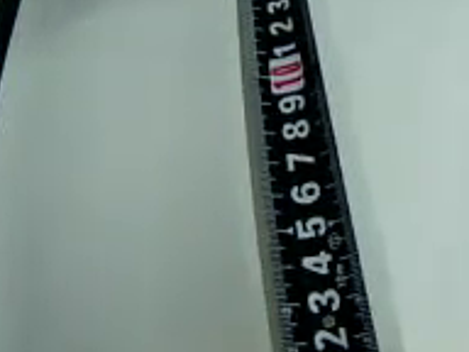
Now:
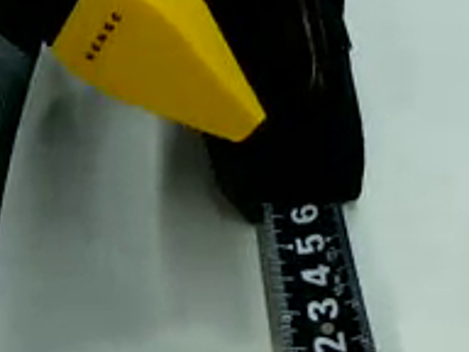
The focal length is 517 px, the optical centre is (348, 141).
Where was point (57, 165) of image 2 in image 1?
out of view
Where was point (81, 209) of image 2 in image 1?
out of view
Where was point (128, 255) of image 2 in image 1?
out of view
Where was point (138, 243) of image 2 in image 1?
out of view
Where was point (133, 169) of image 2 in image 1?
out of view
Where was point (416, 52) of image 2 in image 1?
out of view
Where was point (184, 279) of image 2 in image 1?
out of view
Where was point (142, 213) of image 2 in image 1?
out of view
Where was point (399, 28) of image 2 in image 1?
out of view
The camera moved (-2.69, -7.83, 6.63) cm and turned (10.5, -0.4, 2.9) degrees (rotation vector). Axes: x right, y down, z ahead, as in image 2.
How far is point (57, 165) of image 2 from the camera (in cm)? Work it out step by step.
Match in image 1: out of view, so can't triangulate
Depth by eye ≈ 18.6 cm
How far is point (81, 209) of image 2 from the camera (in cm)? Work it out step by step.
Match in image 1: out of view, so can't triangulate
Depth by eye ≈ 17.2 cm
